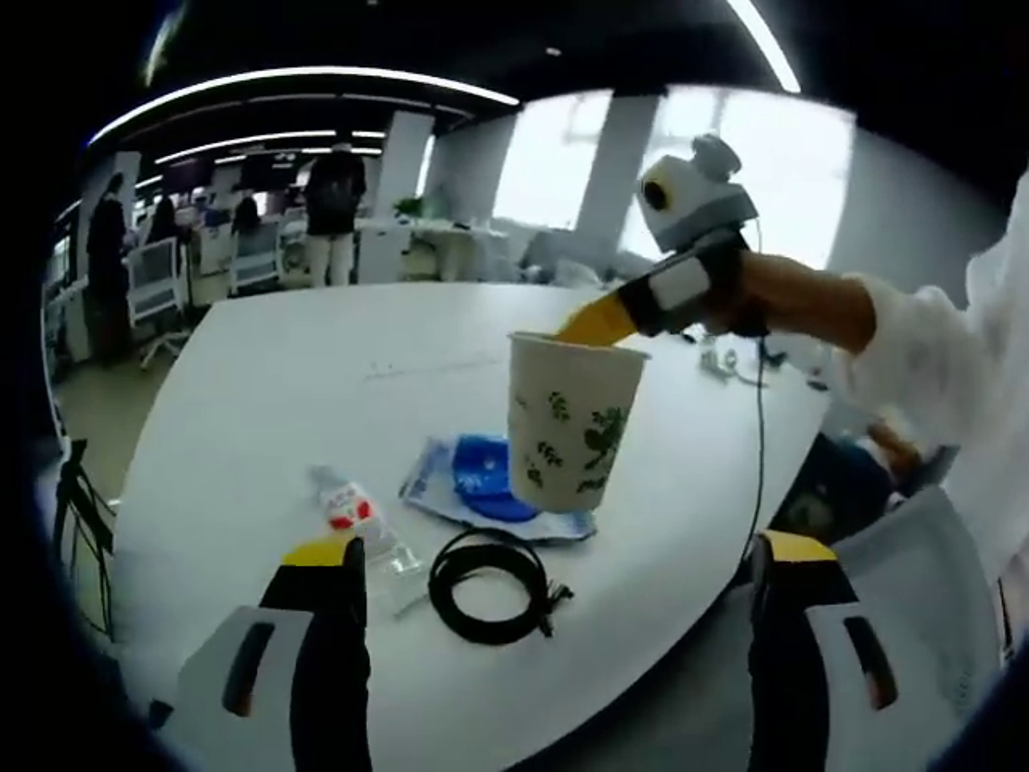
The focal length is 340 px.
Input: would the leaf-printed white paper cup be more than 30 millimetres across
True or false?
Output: true
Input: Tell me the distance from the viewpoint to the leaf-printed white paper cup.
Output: The leaf-printed white paper cup lies at roughly 146 millimetres from the camera.
